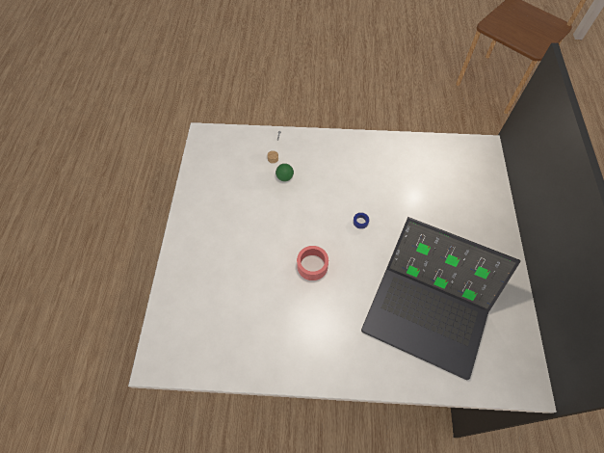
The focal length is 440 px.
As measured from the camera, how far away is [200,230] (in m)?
1.451

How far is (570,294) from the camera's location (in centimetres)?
113.9

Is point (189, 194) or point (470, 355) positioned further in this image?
point (189, 194)

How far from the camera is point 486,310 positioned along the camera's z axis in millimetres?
1301

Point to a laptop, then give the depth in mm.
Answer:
(437, 296), 1325 mm

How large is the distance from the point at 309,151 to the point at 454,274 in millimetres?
669

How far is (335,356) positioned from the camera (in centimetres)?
125.4

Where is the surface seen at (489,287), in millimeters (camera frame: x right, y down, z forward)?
(539, 175, 1262)

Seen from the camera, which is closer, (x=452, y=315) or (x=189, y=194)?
(x=452, y=315)

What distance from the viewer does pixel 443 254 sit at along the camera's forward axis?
127.0 cm

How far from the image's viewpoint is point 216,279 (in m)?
1.369

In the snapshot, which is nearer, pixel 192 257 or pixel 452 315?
pixel 452 315

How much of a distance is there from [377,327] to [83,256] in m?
1.844

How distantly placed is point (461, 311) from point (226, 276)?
28.26 inches

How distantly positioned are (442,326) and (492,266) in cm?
22.3

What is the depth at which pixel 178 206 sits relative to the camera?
58.91 inches

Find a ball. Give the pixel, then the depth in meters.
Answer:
(284,172), 1.493 meters

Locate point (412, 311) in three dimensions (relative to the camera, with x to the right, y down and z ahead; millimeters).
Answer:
(328, 252, 1302)

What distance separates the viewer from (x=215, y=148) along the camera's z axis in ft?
5.300
